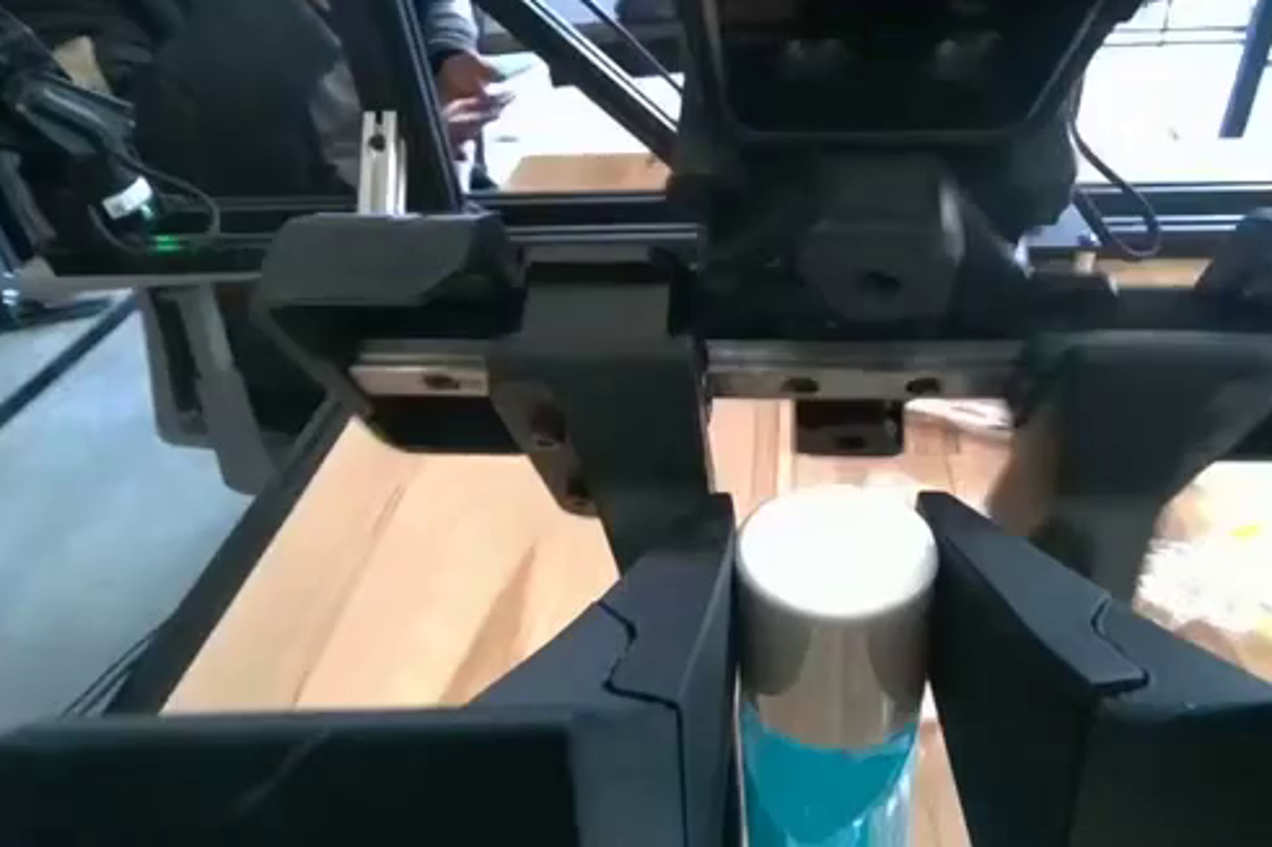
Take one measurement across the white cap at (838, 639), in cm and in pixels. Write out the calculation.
True size ≈ 2.9 cm
Edge pixels: (838, 485), (838, 747)
Size in pixels = 747 - 485 = 262 px
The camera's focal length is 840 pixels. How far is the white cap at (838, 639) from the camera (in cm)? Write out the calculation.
Distance from the camera = focal length * true size / size in pixels = 840 * 2.9 / 262 = 9.3 cm
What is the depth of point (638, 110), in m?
0.483
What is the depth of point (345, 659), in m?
0.320
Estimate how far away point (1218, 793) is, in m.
0.045
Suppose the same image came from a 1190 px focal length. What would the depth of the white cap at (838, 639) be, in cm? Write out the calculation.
Distance from the camera = focal length * true size / size in pixels = 1190 * 2.9 / 262 = 13.2 cm
